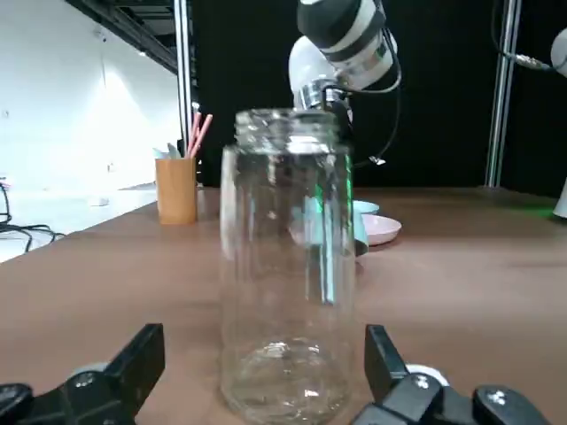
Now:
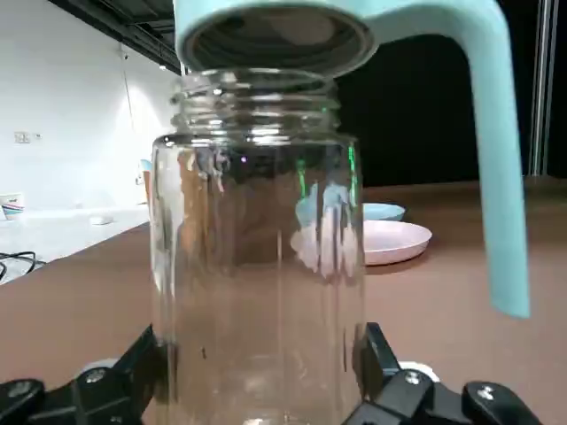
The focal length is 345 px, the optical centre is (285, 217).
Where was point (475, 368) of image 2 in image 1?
[428, 306]
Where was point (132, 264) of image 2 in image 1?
[147, 238]
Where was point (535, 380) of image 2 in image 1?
[465, 312]
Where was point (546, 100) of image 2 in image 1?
[502, 120]
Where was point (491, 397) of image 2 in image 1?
on the gripper
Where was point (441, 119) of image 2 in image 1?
[414, 129]
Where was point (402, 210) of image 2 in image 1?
[377, 207]
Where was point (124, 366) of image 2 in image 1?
on the gripper
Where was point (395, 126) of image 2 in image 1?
[373, 132]
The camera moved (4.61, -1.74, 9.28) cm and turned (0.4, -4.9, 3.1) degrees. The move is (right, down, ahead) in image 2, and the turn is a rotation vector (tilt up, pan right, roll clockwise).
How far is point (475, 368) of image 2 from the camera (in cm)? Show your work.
In image 1: (428, 306)
Lens distortion: small
With the camera's turn undone = (428, 306) rotated by (-0.4, 4.9, -3.1) degrees = (469, 303)
Shift in y = 303 − 368 = -65 px
Pixels from centre = 303 − 217 = 86 px
Depth = (focal length × move down − pixels from centre × move ahead) / shift = (345 × (-1.74) − 86 × 9.28) / (-65) = (-600.3 − 798.08) / (-65) = -1398.38 / (-65) = 21.5 cm
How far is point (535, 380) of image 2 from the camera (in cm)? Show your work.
In image 1: (465, 312)
Lens distortion: small
With the camera's turn undone = (465, 312) rotated by (-0.4, 4.9, -3.1) degrees = (510, 308)
Shift in y = 308 − 380 = -72 px
Pixels from centre = 308 − 217 = 91 px
Depth = (focal length × move down − pixels from centre × move ahead) / shift = (345 × (-1.74) − 91 × 9.28) / (-72) = (-600.3 − 844.48) / (-72) = -1444.78 / (-72) = 20.1 cm
